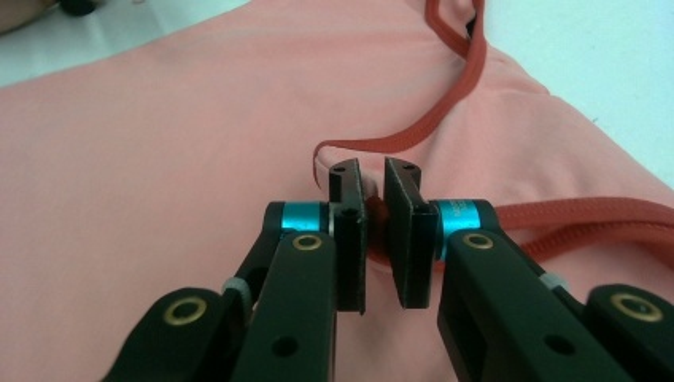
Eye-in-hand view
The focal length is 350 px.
Q1. How far from the camera would you say the point at <382, 218> is?
A1. approximately 10.0 cm

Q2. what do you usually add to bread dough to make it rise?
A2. yeast

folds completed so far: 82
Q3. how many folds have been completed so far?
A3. 82 folds have been completed so far.

Q4. Taking the spot at <150, 242> as the reference, how far behind it is the spot at <315, 50> in depth?
A4. approximately 8.1 cm

Q5. For my depth test, please say which of the spot at <193, 64> and the spot at <353, 293> is the farther object.
A5. the spot at <193, 64>

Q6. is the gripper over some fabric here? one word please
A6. yes

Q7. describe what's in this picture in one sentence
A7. a black two-jaw gripper with shiny blue parts is pinching at the reddish trim of a pink piece of fabric lying on a pale surface.

Q8. Identify whichever of the spot at <104, 280> and the spot at <623, 153> lies farther from the camera.
A8. the spot at <623, 153>

